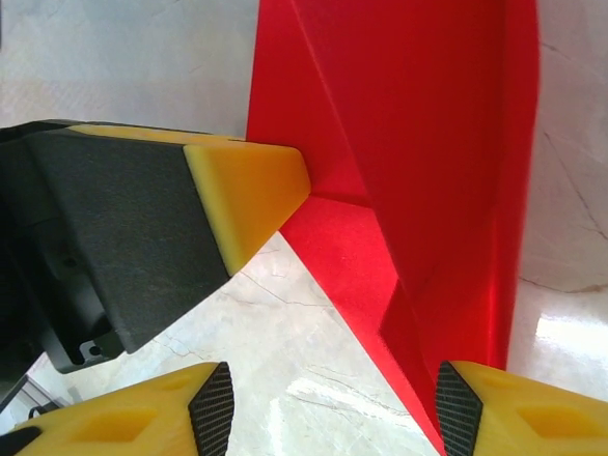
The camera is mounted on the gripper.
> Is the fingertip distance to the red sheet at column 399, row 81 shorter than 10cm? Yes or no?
yes
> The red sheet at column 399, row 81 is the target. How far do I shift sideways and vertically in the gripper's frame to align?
1.5cm to the right, 6.2cm up
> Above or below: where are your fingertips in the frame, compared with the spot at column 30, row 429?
above
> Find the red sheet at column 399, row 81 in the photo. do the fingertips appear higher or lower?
lower
